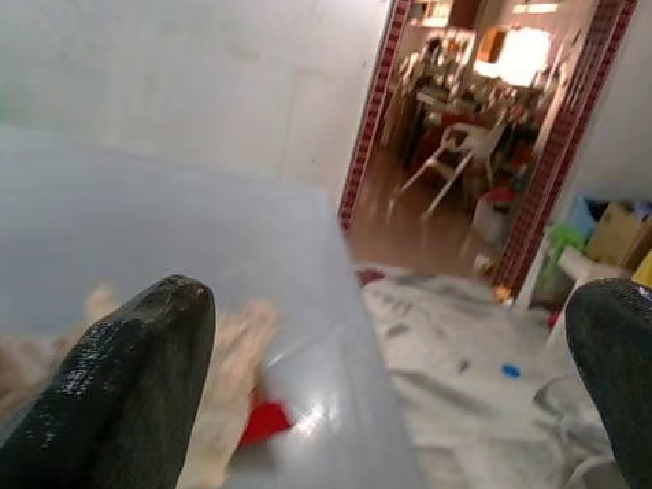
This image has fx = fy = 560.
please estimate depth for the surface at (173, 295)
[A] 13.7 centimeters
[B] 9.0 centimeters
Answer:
B
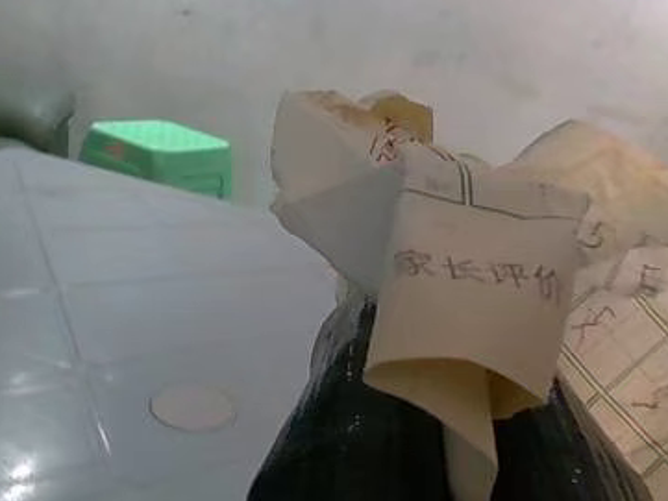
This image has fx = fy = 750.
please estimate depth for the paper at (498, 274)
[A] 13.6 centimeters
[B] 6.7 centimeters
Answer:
B
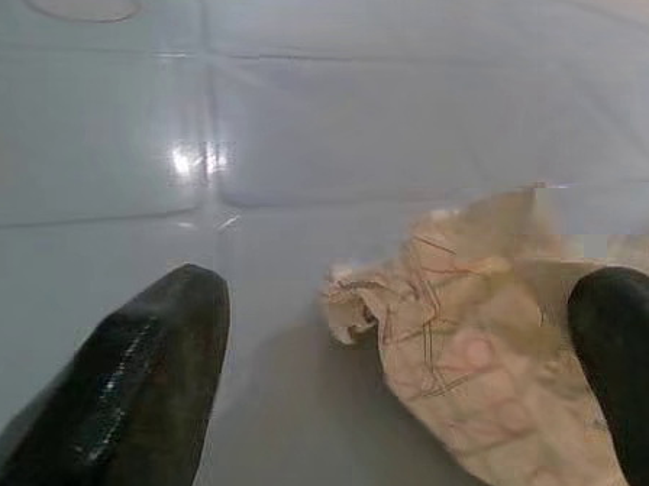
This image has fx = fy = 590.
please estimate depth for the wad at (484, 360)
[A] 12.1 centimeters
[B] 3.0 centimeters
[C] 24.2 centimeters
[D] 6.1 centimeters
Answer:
A
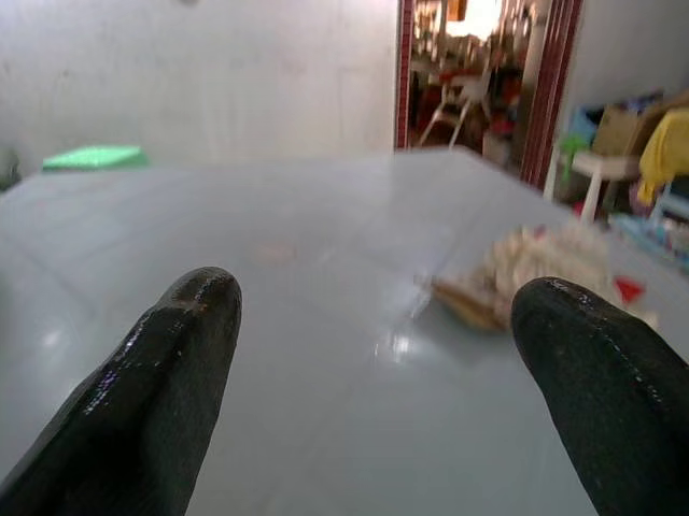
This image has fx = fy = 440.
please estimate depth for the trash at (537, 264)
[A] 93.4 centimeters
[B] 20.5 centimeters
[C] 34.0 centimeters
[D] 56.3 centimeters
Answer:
C
